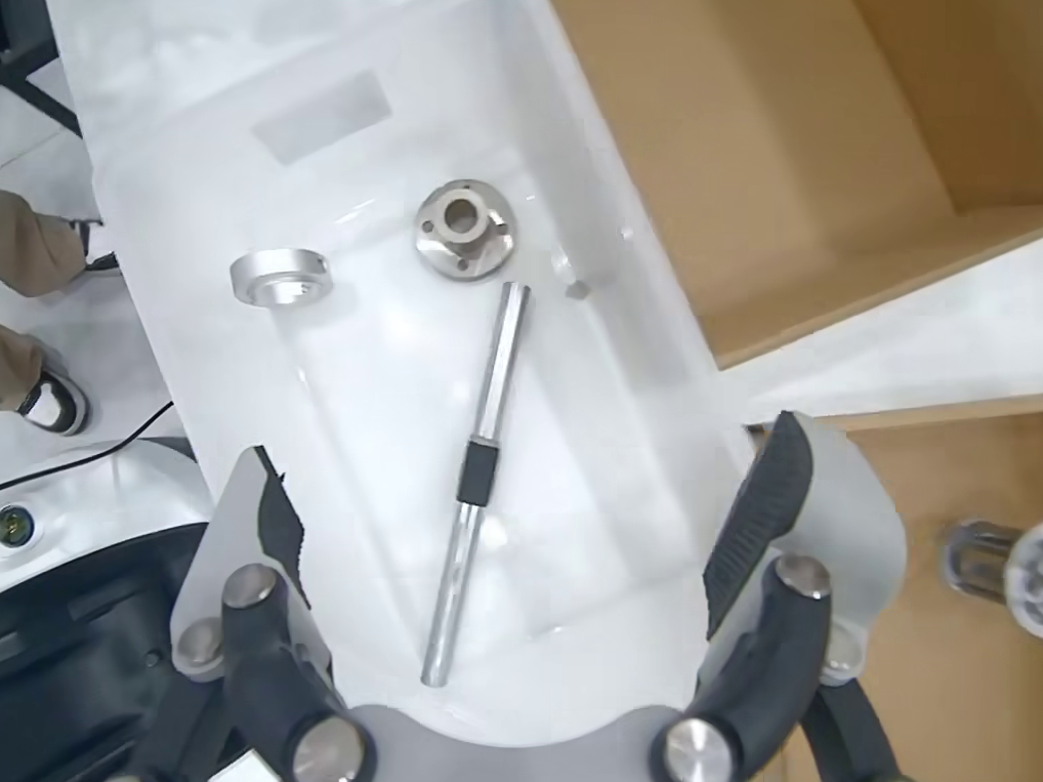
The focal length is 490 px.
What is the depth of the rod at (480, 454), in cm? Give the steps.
True size: about 22.1 cm
Opposite edges: (436, 686), (514, 283)
Apparent size = sqrt((514 - 436)^2 + (686 - 283)^2) = 410 px
Distance from the camera = focal length * true size / apparent size = 490 * 22.1 / 410 = 26.4 cm
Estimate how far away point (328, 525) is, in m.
0.27
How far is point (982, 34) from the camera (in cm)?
21.6
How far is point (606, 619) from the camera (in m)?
0.27
